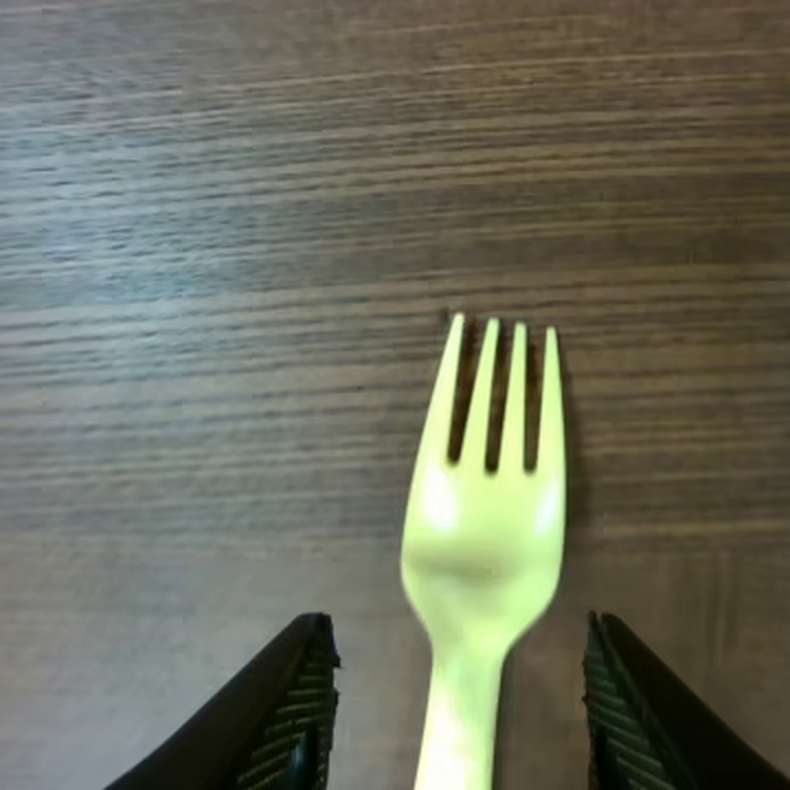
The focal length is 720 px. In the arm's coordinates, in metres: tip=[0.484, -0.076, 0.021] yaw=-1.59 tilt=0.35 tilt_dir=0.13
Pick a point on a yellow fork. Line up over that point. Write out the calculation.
Yellow fork: at (486, 516)
Going straight down, the gripper lands at: (465, 588)
Error right in the image ≈ 0.003 m
Error up in the image ≈ 0.011 m
Image right, in the arm's axes = (cos(yaw), sin(yaw)) = (cos(-1.59), sin(-1.59)) = (-0.019, -1.000)
Image up, in the arm's axes = (-sin(yaw), cos(yaw)) = (1.000, -0.019)
Move = error right · image right + error up · image up = 0.003 · (-0.019, -1.000) + 0.011 · (1.000, -0.019) = (0.011, -0.003) m
New position = tip + move = (0.484, -0.076) + (0.011, -0.003) = (0.495, -0.079) m
Length of the move = √(0.011² + (-0.003)²) = 0.011 m
Already lined up (within 0.02 m)? 0.011 < 0.02, so yes
